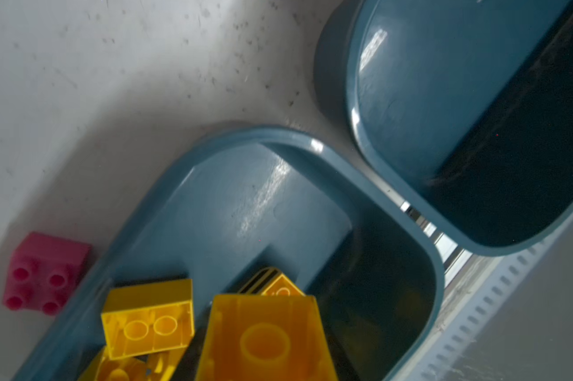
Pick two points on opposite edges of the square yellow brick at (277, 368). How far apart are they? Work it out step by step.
Actual size ≈ 3.3 cm
Endpoints: (198, 368), (334, 368)
Size in the image = 334 - 198 = 136 px
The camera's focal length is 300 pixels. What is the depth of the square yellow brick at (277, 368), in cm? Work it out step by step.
Distance = focal length * actual size / size in the image = 300 * 3.3 / 136 = 7.3 cm
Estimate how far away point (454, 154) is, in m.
0.210
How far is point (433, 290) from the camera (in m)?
0.158
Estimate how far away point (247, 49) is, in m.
0.162
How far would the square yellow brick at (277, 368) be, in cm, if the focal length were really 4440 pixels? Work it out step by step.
Distance = focal length * actual size / size in the image = 4440 * 3.3 / 136 = 107.7 cm
